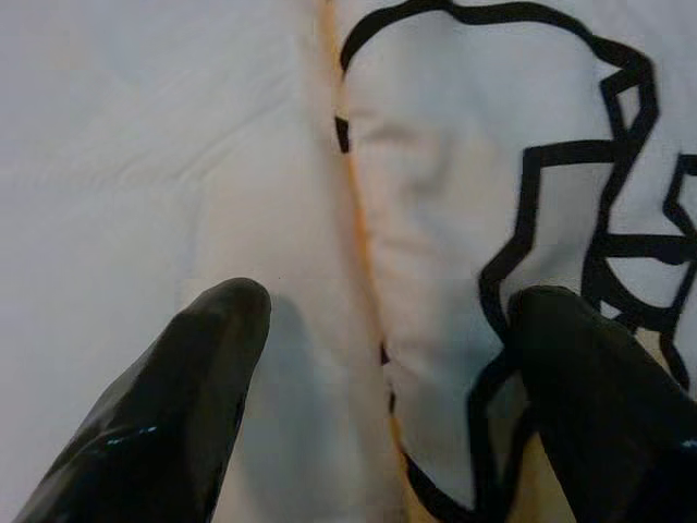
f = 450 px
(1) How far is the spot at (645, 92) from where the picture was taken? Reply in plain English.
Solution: Its depth is about 11.0 cm.
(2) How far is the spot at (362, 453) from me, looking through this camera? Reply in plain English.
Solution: The spot at (362, 453) sits about 9.9 cm away.
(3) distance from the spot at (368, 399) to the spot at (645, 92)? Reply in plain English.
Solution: Best guess: 10.2 cm.
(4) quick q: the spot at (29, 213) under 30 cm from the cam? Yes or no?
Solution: Yes.
